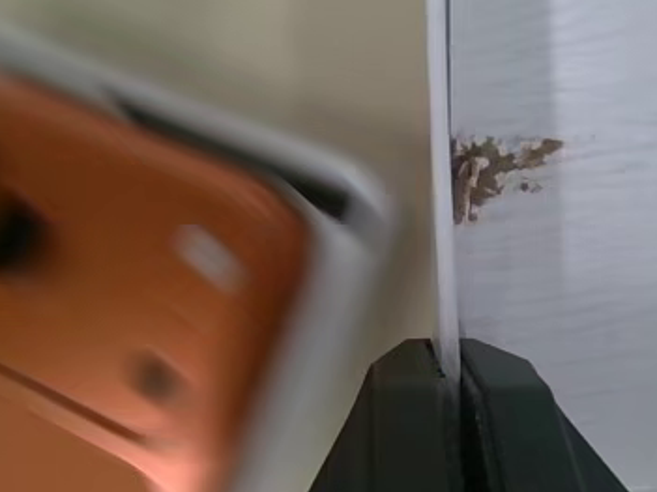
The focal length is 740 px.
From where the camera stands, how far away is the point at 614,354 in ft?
0.346

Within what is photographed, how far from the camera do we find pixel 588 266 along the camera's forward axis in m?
0.108

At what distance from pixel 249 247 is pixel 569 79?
0.055 meters

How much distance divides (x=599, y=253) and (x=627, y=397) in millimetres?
22

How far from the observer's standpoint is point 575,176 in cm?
10.9

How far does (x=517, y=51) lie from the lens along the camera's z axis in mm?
114

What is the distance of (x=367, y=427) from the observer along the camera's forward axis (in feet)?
0.238

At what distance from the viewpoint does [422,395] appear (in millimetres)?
75

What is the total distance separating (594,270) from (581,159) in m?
0.016

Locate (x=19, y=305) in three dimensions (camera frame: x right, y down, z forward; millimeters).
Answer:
(-52, 10, 128)

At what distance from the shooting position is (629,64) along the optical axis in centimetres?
11.2

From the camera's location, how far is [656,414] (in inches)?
4.07

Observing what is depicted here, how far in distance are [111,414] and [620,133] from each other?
0.091 meters

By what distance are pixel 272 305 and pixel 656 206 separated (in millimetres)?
59

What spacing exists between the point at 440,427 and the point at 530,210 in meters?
0.049

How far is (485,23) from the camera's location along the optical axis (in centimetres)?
11.6

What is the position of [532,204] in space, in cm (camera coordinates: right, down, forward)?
(3.0, -0.6, 11.0)

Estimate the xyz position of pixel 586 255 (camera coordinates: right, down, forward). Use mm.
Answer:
(38, 1, 108)
